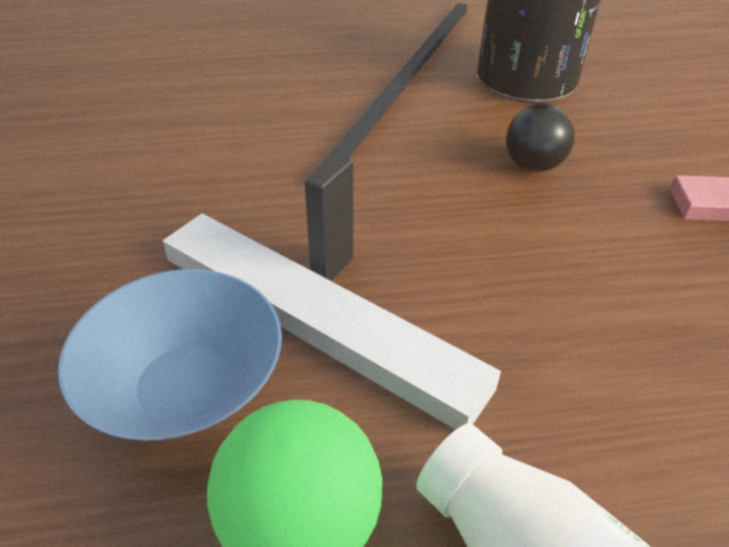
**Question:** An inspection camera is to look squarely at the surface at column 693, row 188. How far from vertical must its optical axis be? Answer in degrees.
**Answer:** 0°.

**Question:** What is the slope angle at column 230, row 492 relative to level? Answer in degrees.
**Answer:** 49°.

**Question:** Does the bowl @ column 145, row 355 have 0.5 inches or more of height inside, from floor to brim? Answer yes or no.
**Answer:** Yes.

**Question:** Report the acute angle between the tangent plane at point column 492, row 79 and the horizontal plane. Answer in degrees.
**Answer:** 90°.

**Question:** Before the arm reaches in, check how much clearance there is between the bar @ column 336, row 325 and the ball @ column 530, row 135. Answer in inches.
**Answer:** 5.7 inches.

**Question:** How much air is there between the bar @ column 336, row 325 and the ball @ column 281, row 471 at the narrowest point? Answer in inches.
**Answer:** 1.6 inches.

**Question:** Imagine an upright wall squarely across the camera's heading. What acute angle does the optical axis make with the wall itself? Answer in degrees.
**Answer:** 46°.

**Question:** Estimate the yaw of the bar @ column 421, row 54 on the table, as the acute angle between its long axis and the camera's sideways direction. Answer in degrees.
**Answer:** 66°.

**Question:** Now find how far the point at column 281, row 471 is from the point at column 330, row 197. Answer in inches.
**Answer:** 5.3 inches.

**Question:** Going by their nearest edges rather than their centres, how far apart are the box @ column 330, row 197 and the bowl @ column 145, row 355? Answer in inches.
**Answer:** 1.6 inches.

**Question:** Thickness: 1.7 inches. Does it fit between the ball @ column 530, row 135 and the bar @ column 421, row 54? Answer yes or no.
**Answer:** Yes.

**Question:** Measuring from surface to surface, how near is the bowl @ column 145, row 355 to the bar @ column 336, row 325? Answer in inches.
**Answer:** 0.7 inches.

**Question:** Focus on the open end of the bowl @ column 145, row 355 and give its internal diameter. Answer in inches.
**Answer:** 3.2 inches.

